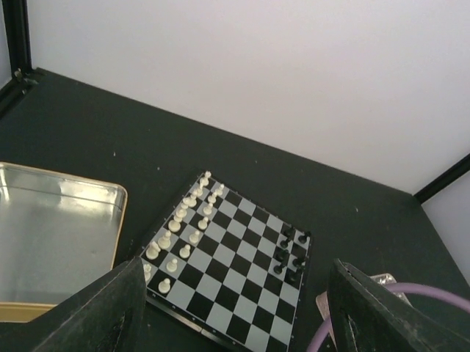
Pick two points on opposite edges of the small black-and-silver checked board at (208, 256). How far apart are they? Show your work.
Physical span ≈ 26.4 cm
Endpoints: (156, 225), (296, 308)
Span in pixels = √((296 - 156)² + (308 - 225)²) = 163 px
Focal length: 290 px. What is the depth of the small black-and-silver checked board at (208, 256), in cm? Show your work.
Depth = focal length × physical span / span in pixels = 290 × 26.4 / 163 = 47.0 cm
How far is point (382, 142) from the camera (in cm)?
81.4
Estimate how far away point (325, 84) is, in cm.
68.0
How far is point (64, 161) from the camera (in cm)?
49.0
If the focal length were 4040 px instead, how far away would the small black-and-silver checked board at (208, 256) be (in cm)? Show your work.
Depth = focal length × physical span / span in pixels = 4040 × 26.4 / 163 = 654.3 cm
